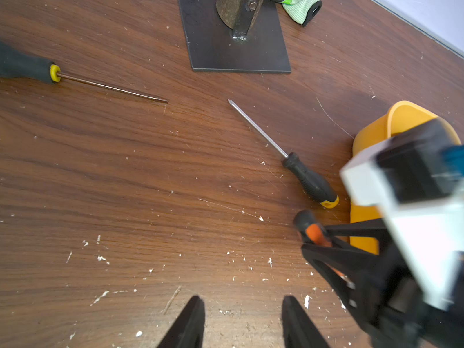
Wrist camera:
The forward offset of the screwdriver @ column 318, row 189 from the gripper's fingertips along the gripper's pointing direction is 161 mm.
The lateral correction needed for the screwdriver @ column 318, row 189 is to the right.
